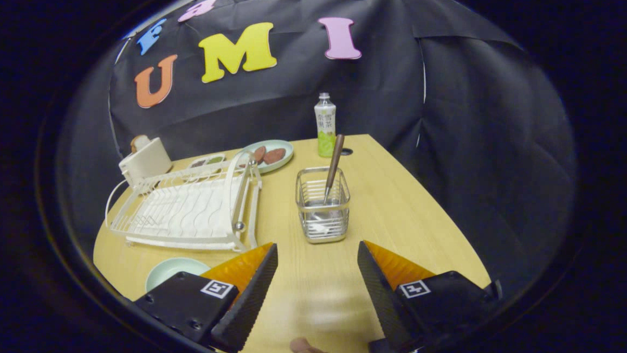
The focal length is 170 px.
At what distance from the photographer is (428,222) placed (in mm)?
267

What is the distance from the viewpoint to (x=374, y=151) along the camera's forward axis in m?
0.556

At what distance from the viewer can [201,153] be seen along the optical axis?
2.388ft

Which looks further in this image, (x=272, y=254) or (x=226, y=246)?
(x=226, y=246)

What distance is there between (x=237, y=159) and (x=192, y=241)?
17.8cm

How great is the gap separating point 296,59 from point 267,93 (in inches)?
8.20

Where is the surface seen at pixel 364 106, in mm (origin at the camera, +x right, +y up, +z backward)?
(227, 362, -698)

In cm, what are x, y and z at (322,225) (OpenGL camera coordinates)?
(1.3, -8.6, -25.7)

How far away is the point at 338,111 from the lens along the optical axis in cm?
70.7

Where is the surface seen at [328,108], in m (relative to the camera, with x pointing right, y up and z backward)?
(0.037, 0.207, -0.428)

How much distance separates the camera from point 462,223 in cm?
53.6

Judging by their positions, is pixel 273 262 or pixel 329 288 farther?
pixel 329 288

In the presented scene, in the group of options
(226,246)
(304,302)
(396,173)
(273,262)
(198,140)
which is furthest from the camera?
(198,140)

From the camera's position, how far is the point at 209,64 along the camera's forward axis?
1.595ft

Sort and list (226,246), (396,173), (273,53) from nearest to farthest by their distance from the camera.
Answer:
(226,246) < (396,173) < (273,53)

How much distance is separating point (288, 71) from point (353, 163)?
0.512m

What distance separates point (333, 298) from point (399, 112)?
0.857m

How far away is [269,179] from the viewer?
1.468ft

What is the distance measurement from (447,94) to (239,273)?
35.00 inches

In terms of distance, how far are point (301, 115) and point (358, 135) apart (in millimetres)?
262

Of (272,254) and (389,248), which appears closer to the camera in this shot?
(272,254)

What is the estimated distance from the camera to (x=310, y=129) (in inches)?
29.20

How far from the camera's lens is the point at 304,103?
0.674 meters
